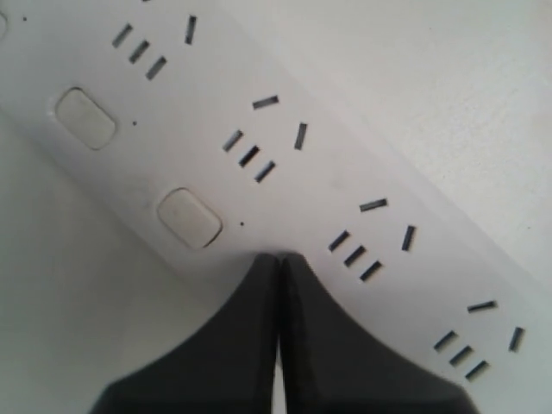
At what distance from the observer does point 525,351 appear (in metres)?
0.12

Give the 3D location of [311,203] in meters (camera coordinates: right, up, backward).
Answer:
(0.011, -0.004, -0.121)

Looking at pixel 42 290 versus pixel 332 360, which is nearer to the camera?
pixel 332 360

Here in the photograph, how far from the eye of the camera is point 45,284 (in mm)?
131

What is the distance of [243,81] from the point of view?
117mm

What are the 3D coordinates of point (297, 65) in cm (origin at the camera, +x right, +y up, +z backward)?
(0.6, 3.4, -11.8)

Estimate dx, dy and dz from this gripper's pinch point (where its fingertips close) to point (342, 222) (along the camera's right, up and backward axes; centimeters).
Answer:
(1.8, 2.4, -0.1)

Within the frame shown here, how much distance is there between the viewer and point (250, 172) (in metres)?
0.12

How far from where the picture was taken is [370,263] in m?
0.12

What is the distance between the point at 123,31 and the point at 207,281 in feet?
0.24

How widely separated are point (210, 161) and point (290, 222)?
0.03 metres

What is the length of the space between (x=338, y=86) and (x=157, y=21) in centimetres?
5.3

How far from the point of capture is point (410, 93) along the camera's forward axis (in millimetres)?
123

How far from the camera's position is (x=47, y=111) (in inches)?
4.73

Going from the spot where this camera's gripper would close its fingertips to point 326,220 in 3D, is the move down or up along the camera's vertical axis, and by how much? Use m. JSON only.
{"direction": "up", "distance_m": 0.024}

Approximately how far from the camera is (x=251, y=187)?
4.74 inches

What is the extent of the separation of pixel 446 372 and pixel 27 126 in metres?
0.14

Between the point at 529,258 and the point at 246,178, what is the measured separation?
0.293ft

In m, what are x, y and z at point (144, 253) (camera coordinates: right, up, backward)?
(-0.039, -0.020, -0.128)

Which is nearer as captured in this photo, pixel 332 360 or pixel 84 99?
pixel 332 360

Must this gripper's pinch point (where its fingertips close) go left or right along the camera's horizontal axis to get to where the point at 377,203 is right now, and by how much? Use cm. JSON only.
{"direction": "right", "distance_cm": 2.8}

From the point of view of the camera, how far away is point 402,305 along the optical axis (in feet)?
0.40

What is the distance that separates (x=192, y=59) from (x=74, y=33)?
3.3 cm

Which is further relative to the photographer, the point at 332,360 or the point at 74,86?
the point at 74,86

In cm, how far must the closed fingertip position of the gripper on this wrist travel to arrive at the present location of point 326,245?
2.2
